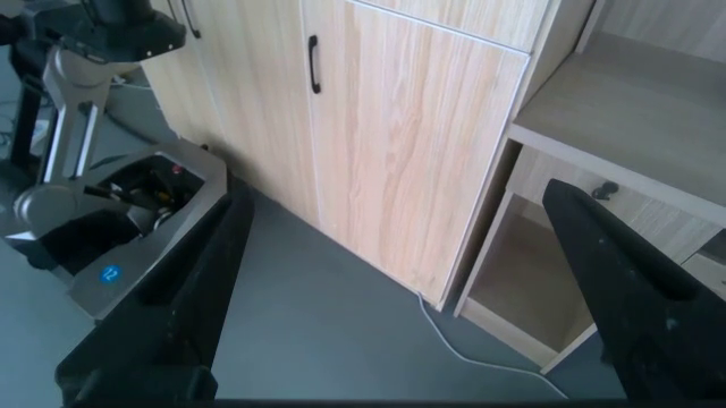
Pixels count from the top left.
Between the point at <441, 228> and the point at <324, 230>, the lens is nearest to the point at <441, 228>.
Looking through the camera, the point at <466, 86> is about 58.7cm away.
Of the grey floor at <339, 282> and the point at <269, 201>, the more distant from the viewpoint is the point at <269, 201>.
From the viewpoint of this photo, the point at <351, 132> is 80.1cm away.
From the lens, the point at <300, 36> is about 72.4cm away.
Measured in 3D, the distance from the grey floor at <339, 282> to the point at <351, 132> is 51.2cm.
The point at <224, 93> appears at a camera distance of 101.6cm.
